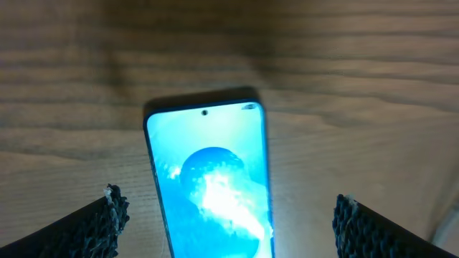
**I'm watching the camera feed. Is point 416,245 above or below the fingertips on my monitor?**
below

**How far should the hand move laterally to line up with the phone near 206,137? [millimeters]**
left 15 millimeters

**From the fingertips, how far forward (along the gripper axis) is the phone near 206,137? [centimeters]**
around 5.6 centimeters

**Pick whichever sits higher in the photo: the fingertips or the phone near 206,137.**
the phone near 206,137

